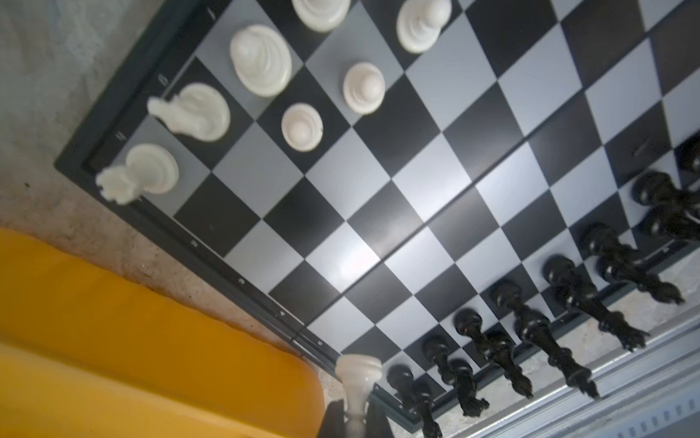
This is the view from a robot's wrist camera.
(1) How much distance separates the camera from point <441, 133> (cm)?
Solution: Its depth is about 12.8 cm.
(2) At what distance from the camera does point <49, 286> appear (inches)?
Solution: That's 4.7 in.
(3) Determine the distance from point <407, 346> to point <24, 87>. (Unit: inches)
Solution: Estimated: 8.5 in.
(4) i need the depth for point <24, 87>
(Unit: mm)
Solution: 123 mm.
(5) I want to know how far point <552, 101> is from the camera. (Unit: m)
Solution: About 0.128 m from the camera.
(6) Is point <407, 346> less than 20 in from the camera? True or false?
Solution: True.
